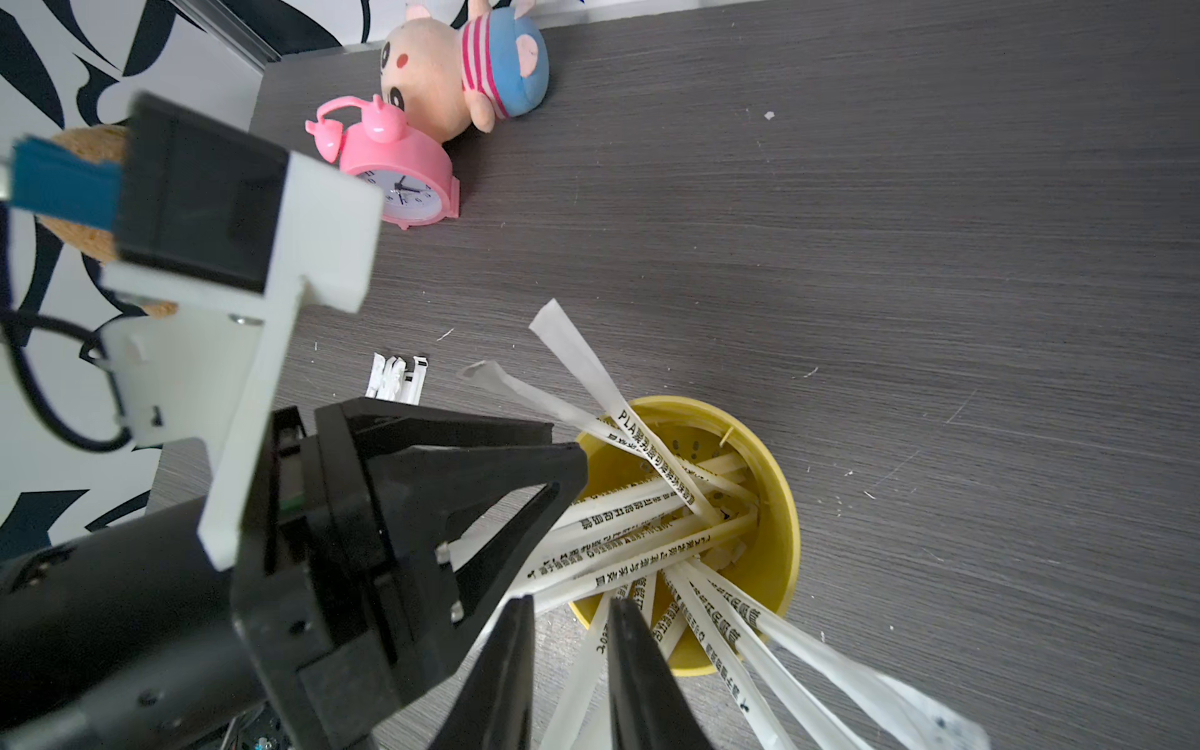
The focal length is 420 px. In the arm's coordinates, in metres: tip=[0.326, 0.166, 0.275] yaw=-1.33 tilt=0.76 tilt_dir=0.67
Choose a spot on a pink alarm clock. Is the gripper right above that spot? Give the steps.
Pink alarm clock: at (394, 157)
Spot straight below the gripper: (699, 516)
Gap right in the image ≈ -0.234 m
Gap up in the image ≈ 0.284 m
Image right, in the arm's axes = (cos(yaw), sin(yaw)) = (cos(-1.33), sin(-1.33)) = (0.238, -0.971)
Image up, in the arm's axes = (-sin(yaw), cos(yaw)) = (0.971, 0.238)
Move = gap right · image right + gap up · image up = -0.234 · (0.238, -0.971) + 0.284 · (0.971, 0.238) = (0.220, 0.295) m
Goal = tip + move = (0.326, 0.166) + (0.220, 0.295) = (0.546, 0.461) m
Distance to move = √(0.220² + 0.295²) = 0.368 m
Lined up (within 0.02 m)? 0.368 ≥ 0.02, so no
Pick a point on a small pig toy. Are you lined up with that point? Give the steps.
Small pig toy: at (464, 76)
Spot straight below the gripper: (699, 516)
Gap right in the image ≈ -0.182 m
Gap up in the image ≈ 0.366 m
Image right, in the arm's axes = (cos(yaw), sin(yaw)) = (cos(-1.33), sin(-1.33)) = (0.238, -0.971)
Image up, in the arm's axes = (-sin(yaw), cos(yaw)) = (0.971, 0.238)
Move = gap right · image right + gap up · image up = -0.182 · (0.238, -0.971) + 0.366 · (0.971, 0.238) = (0.312, 0.264) m
Goal = tip + move = (0.326, 0.166) + (0.312, 0.264) = (0.638, 0.430) m
Distance to move = √(0.312² + 0.264²) = 0.409 m
Lined up (within 0.02 m)? 0.409 ≥ 0.02, so no
